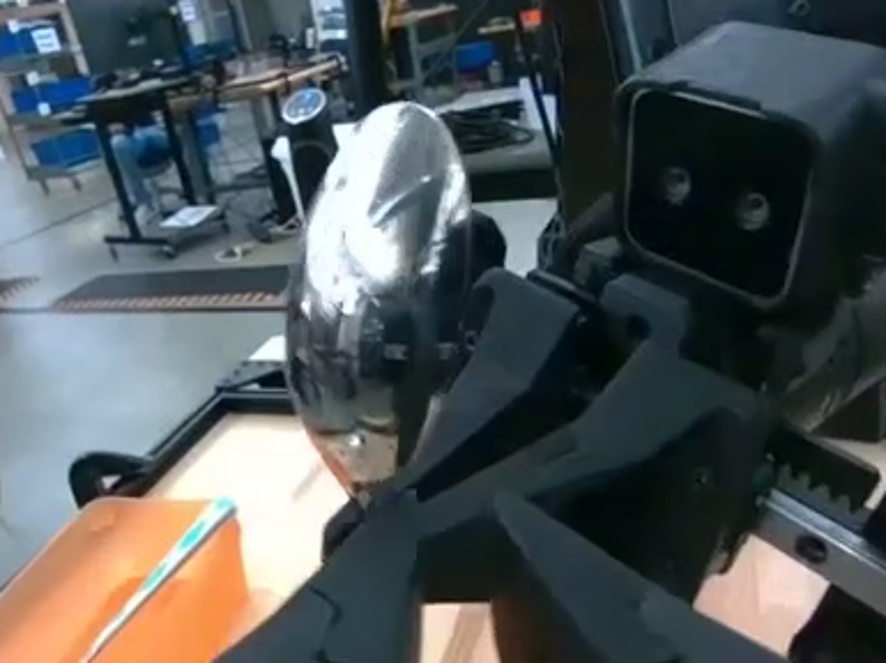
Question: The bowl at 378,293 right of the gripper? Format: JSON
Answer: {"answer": false}

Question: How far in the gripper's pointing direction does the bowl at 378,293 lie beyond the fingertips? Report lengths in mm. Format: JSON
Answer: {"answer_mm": 65}

